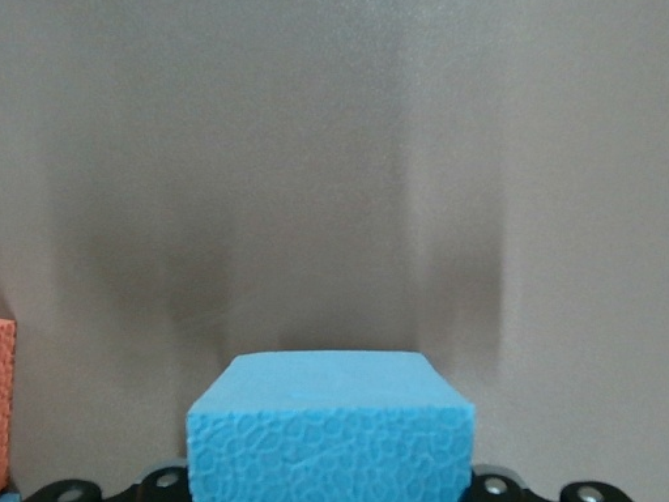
Give me the range from the camera to the surface at 323,209. Roughly is fine.
approx. 165 millimetres

Give me the range from the camera to the light blue block at 331,459. Roughly is fine.
approx. 103 millimetres

Give me the range from the camera to the surface at 293,136. Roughly is fine.
approx. 162 millimetres

Give me the range from the camera to the surface at 528,258. Roughly is fine.
approx. 164 millimetres

Give me the range from the camera to the surface at 416,198. Roughly is fine.
approx. 163 millimetres

Give me the range from the camera to the surface at 231,466. Roughly is fine.
approx. 102 millimetres

Let me know the depth of the surface at 583,411. Roughly is fine.
approx. 168 millimetres

From where this photo was taken, how far away is the surface at 667,230? Roughly is fine.
approx. 161 millimetres

